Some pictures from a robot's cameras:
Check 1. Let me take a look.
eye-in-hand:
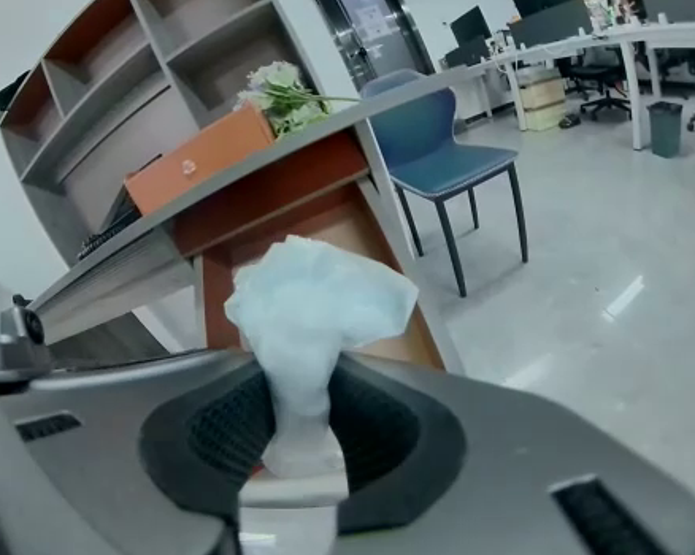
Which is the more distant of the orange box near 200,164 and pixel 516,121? Pixel 516,121.
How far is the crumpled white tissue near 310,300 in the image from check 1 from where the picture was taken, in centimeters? 9.5 centimeters.
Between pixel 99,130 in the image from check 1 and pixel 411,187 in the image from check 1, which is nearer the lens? Pixel 99,130 in the image from check 1.
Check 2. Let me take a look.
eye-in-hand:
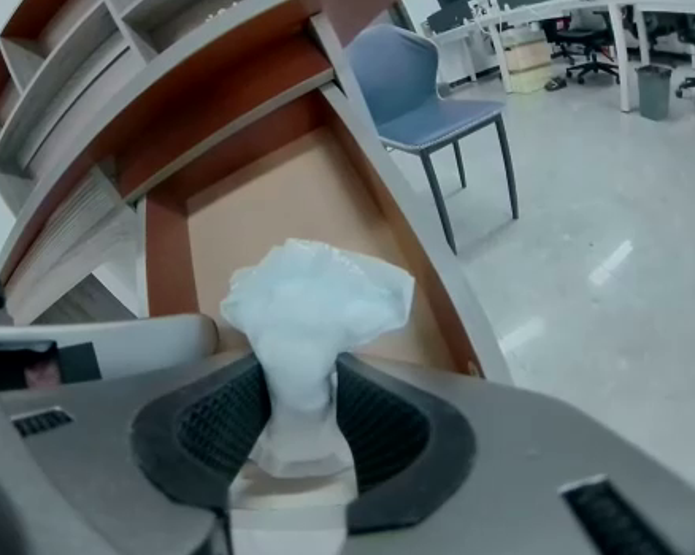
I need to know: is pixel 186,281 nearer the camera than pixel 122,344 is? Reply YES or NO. NO.
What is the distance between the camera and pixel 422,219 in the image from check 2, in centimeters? 11.4 centimeters.
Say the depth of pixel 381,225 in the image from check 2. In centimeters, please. 17.1 centimeters.
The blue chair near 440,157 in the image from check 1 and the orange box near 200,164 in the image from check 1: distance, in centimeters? 89.2 centimeters.
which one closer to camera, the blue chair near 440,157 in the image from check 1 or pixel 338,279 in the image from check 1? Pixel 338,279 in the image from check 1.
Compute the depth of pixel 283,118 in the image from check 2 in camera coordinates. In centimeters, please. 16.7 centimeters.
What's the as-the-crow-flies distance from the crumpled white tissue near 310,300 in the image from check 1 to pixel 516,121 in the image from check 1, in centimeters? 332.8 centimeters.
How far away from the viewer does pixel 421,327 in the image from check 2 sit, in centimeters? 15.1 centimeters.
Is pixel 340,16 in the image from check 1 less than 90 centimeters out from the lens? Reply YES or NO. NO.
